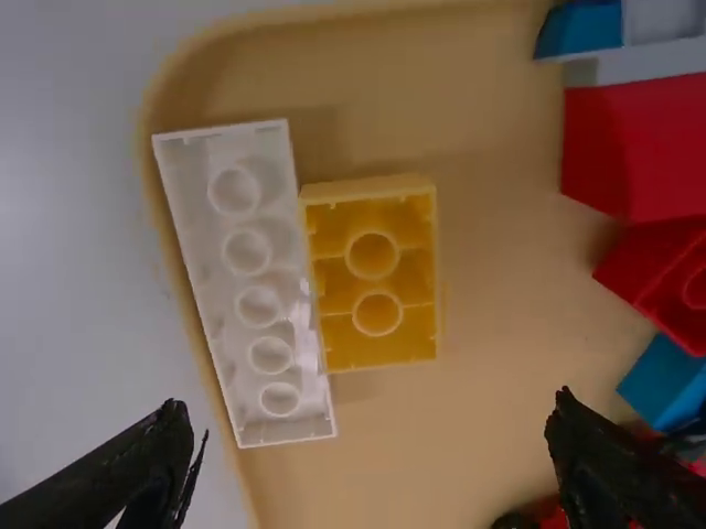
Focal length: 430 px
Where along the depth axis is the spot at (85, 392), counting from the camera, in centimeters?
It's about 14.4 cm away.

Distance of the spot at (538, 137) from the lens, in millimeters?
Roughly 122 mm.

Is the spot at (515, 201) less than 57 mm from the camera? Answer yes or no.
no

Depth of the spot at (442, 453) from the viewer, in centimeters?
Its depth is about 16.3 cm.

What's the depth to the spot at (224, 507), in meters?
The camera is 0.166 m from the spot at (224, 507).

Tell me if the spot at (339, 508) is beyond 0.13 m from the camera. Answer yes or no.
yes

